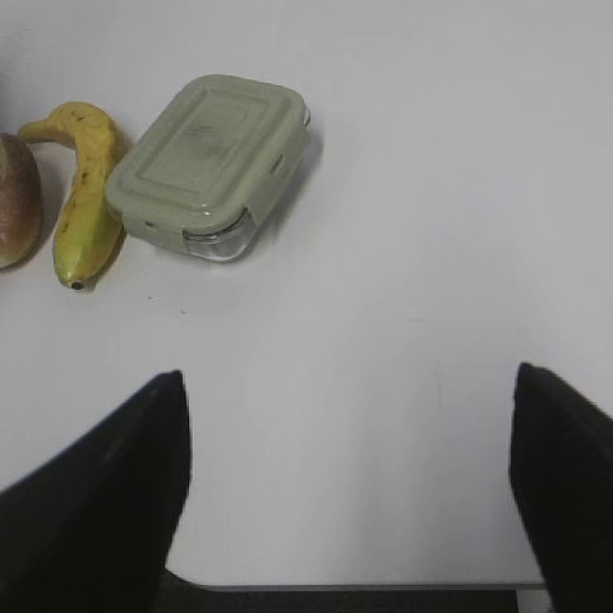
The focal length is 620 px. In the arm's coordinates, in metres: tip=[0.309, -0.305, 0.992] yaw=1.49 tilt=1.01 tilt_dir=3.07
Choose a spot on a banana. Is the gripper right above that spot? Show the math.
Banana: at (87, 235)
Where the gripper would land: (345, 590)
Error right in the picture ≈ -0.171 m
Error up in the picture ≈ 0.218 m
Picture right, in the arm's axes = (cos(yaw), sin(yaw)) = (cos(1.49), sin(1.49)) = (0.081, 0.997)
Picture up, in the arm's axes = (-sin(yaw), cos(yaw)) = (-0.997, 0.081)
Move = error right × picture right + error up × picture up = -0.171 × (0.081, 0.997) + 0.218 × (-0.997, 0.081) = (-0.231, -0.153) m
Goal = tip + move = (0.309, -0.305) + (-0.231, -0.153) = (0.078, -0.458) m
Length of the move = √((-0.231)² + (-0.153)²) = 0.277 m
Lined up (within 0.02 m)? 0.277 ≥ 0.02, so no
